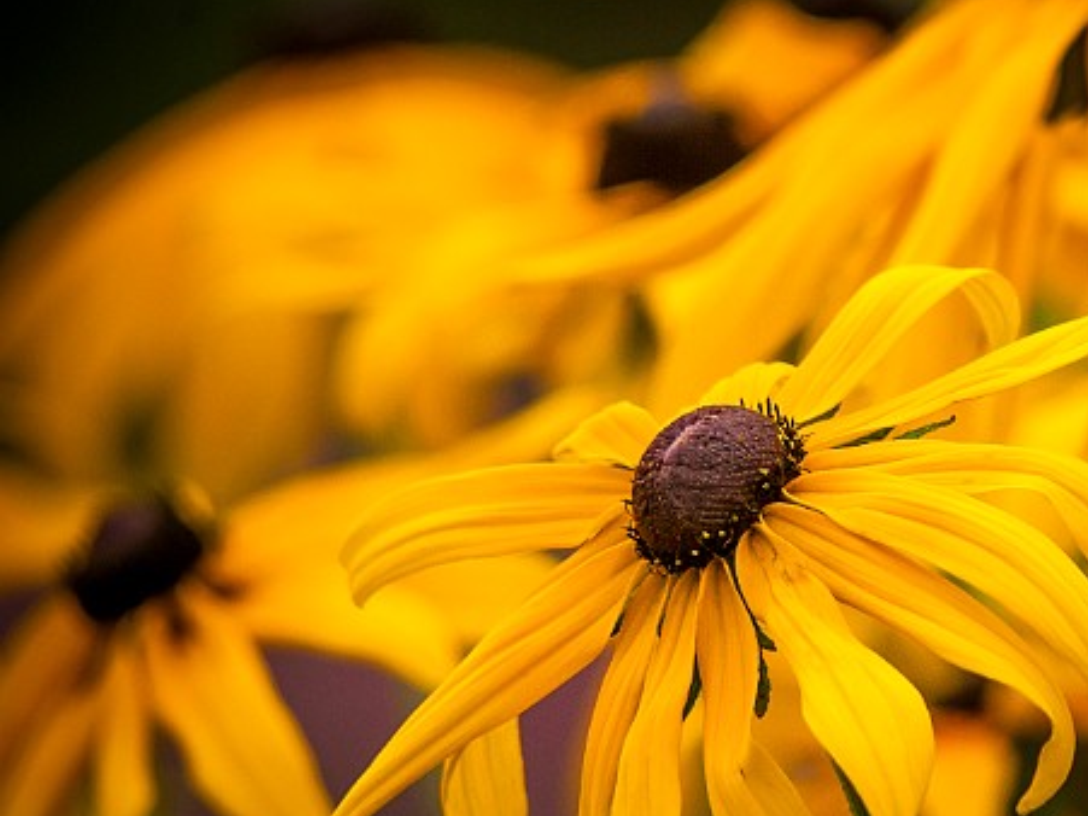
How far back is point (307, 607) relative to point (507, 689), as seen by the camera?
6.1 cm

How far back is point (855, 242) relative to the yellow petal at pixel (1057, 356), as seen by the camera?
4.9 cm

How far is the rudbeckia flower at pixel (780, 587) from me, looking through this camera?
21.5 cm

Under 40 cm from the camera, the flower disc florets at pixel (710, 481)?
yes

